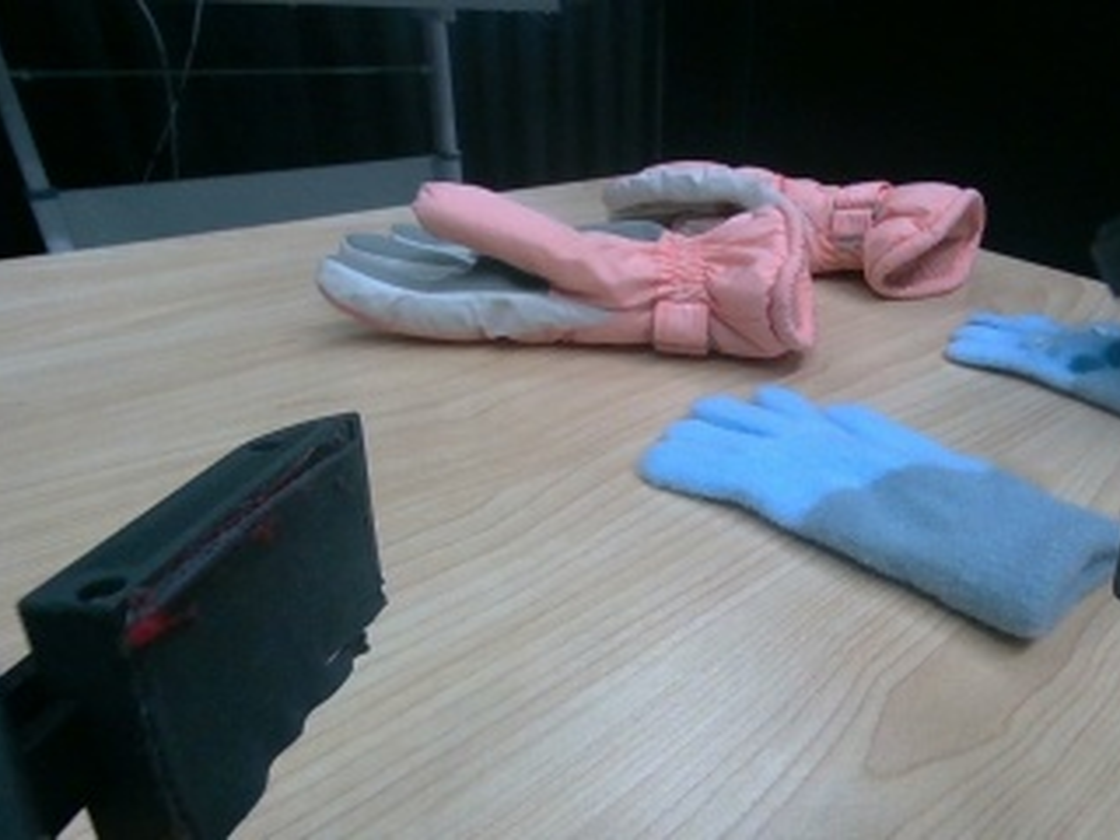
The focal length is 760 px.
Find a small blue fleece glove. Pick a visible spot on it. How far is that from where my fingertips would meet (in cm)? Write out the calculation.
Where the fingertips would meet: at (740, 471), depth ≈ 11.4 cm
Small blue fleece glove: at (908, 505), depth ≈ 21.0 cm
Ahead = object depth − fingertip depth = 21.0 − 11.4 = 9.6 cm
Right of the fingertips ≈ 5.5 cm
Down from the fingertips ≈ 1.6 cm
Straight-line distance = √(ahead² + right² + down²) = √(9.6² + 5.5² + 1.6²) = 11.2 cm
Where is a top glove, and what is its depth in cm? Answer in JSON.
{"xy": [890, 232], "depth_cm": 37.9}
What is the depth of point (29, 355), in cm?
29.7
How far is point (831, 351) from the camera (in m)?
0.335
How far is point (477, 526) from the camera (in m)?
0.215
